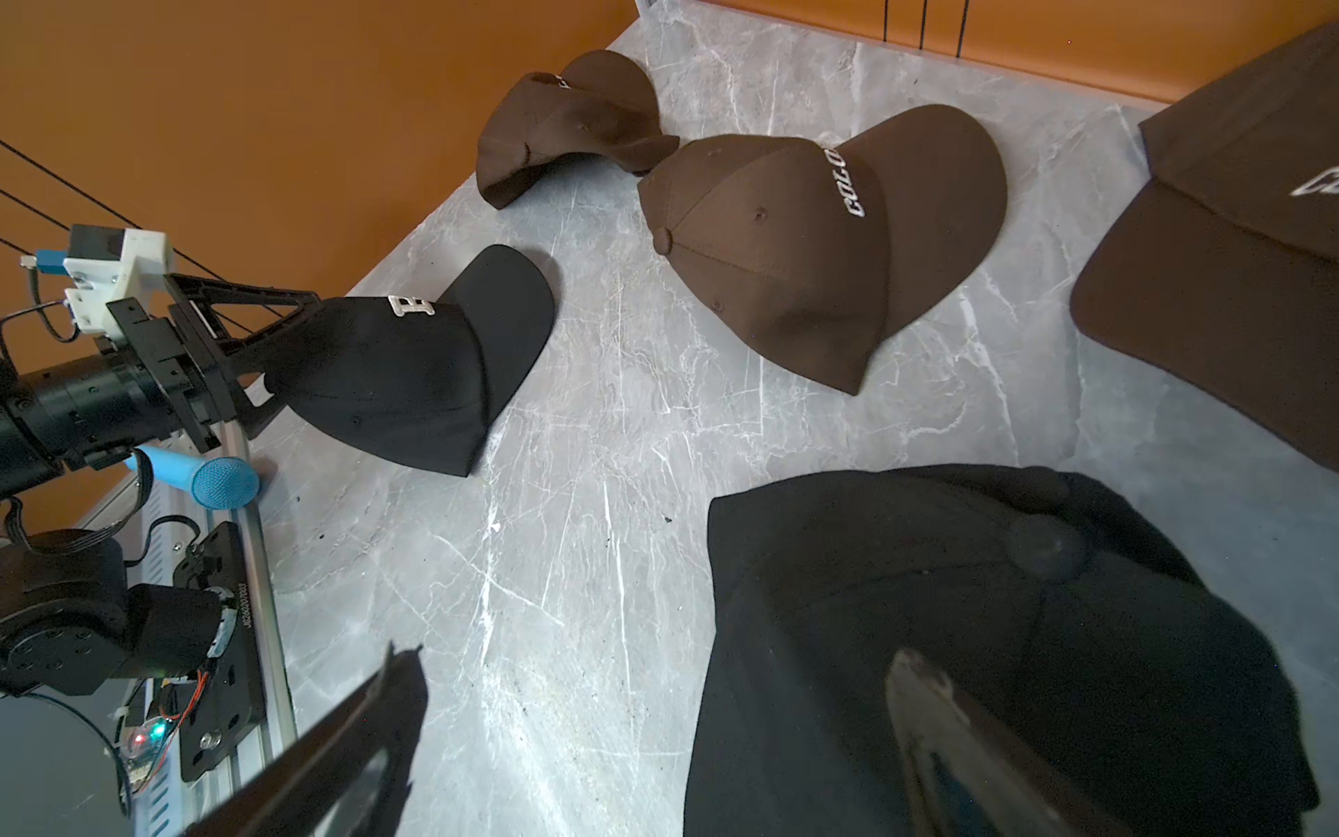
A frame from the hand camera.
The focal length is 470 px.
(1) How far back from the lens is the brown cap @ (820, 242)? Use a full sentence.
Solution: From the lens, the brown cap @ (820, 242) is about 27.0 centimetres away.
(2) 20 centimetres wide hole, the brown cap @ (820, 242) pass or not
Solution: yep
